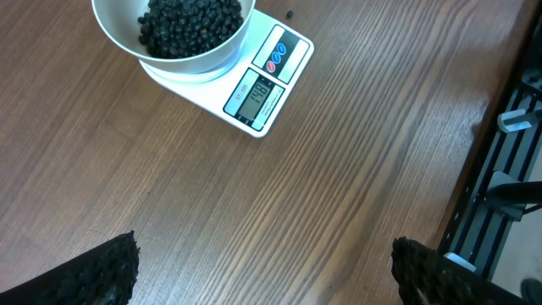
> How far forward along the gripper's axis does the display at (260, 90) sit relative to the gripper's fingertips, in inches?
Approx. 11.1in.
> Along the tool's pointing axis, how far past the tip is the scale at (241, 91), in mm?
Approx. 274mm.
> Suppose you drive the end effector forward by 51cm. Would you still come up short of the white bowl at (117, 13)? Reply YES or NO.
NO.
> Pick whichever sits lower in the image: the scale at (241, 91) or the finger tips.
The finger tips.
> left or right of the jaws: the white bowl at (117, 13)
Left.
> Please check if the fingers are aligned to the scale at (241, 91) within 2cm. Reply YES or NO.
NO.
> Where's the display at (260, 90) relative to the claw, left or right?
Left.
